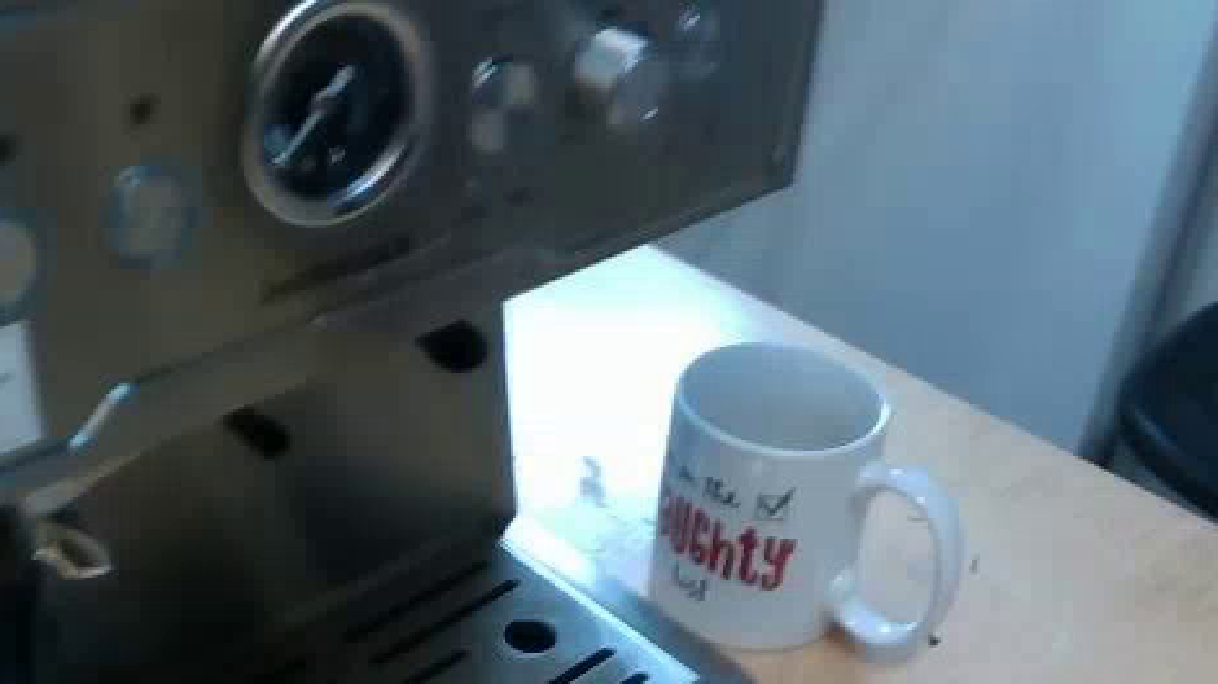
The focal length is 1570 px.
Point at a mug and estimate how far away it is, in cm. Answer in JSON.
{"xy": [763, 511], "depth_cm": 56.7}
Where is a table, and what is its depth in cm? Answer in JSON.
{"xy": [1118, 654], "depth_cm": 62.1}
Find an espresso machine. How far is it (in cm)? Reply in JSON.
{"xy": [32, 216], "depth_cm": 26.5}
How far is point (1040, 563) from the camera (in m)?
0.67
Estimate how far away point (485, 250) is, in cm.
34.6
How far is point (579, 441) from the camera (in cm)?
71.9
